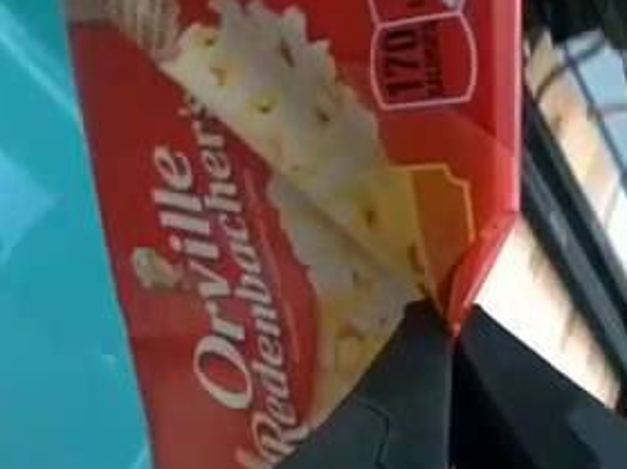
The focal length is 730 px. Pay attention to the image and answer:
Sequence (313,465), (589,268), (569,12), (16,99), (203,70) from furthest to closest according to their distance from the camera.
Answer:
(589,268) > (569,12) > (16,99) > (203,70) > (313,465)

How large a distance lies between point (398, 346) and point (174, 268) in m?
0.058

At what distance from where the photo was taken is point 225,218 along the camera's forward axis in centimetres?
12.4

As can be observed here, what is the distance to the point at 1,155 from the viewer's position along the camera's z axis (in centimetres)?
29.5

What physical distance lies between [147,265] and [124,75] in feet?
0.114

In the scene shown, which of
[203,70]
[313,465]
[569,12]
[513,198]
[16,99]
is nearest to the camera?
[313,465]

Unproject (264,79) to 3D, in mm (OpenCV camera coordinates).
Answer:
(-7, -24, 111)

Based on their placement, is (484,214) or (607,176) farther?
(607,176)

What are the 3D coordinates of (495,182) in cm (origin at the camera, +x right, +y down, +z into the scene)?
(2.3, -0.7, 9.1)

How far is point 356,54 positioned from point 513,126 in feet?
0.079

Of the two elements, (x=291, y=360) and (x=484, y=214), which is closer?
(x=484, y=214)

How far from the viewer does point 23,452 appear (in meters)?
0.283

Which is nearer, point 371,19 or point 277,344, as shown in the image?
point 371,19

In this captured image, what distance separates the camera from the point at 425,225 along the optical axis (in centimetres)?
9.9

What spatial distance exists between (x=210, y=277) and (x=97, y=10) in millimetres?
50

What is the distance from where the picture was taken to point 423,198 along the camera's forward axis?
0.098 metres

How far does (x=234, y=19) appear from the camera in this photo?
112 mm

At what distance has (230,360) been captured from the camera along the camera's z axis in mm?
131

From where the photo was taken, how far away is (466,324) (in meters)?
0.095

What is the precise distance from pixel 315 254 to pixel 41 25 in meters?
0.242

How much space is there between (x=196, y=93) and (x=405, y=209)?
0.042m

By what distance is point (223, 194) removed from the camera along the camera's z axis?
123mm

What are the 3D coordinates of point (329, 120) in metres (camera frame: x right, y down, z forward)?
(0.003, -0.017, 0.105)
